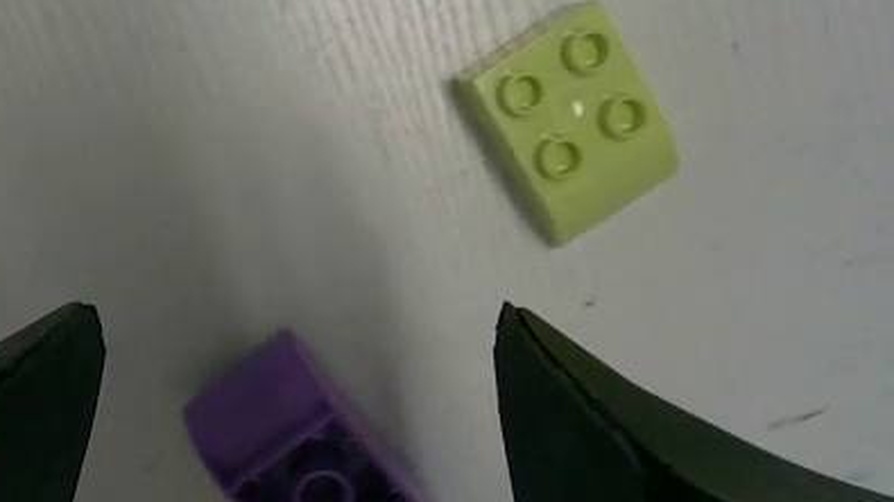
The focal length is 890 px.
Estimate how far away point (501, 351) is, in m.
0.146
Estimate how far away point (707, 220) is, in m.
0.214
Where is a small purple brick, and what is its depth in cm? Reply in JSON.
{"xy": [290, 451], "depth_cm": 19.6}
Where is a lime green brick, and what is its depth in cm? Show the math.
Pixel: (562, 102)
Endpoints: (520, 35), (624, 205)
Apparent span = sqrt((624 - 520)^2 + (205 - 35)^2) = 199 px
Real span: about 4.4 cm
Depth = focal length * real span / apparent span = 890 * 4.4 / 199 = 19.7 cm
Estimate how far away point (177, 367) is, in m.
0.211
